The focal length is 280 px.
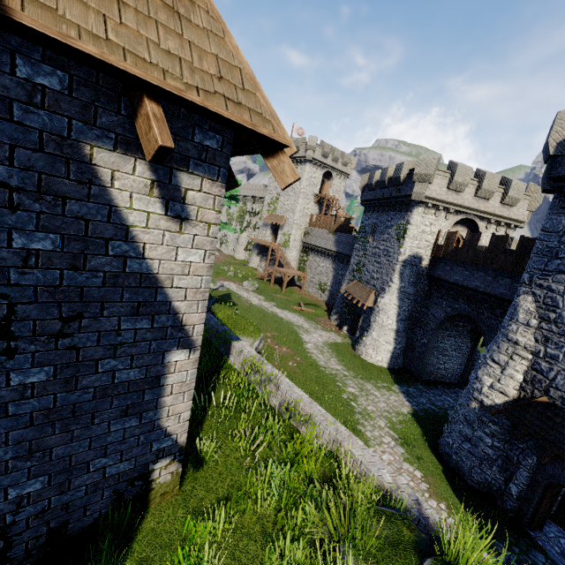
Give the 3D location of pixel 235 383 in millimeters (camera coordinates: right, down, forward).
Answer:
(-1449, 3100, 8664)

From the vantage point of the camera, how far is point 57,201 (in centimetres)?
282

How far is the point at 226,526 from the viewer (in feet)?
15.2

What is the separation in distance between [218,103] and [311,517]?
6439 millimetres

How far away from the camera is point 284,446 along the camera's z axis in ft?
21.6

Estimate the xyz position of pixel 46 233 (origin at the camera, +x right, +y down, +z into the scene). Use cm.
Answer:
(-237, -49, 284)

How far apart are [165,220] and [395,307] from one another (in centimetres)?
2325

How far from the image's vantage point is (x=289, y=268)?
45.0 m

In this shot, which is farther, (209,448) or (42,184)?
(209,448)

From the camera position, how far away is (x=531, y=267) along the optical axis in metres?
13.1

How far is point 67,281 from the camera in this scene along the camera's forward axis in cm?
306

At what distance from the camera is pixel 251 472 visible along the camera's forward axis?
5.71m

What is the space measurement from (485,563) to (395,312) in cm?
2126

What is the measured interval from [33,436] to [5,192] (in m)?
2.72

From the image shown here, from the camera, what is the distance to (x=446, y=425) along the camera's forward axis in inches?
607

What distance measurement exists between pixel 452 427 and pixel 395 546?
13.2 metres

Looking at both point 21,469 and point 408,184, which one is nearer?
point 21,469

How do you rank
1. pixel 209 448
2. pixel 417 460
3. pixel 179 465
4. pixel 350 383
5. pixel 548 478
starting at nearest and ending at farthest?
pixel 179 465, pixel 209 448, pixel 548 478, pixel 417 460, pixel 350 383

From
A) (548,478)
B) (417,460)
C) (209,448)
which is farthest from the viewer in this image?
(417,460)

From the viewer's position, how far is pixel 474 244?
19516mm

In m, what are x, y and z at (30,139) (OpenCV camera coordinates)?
(-2.30, -1.30, 2.58)

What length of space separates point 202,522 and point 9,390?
10.7 feet

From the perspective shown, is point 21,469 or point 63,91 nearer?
point 63,91
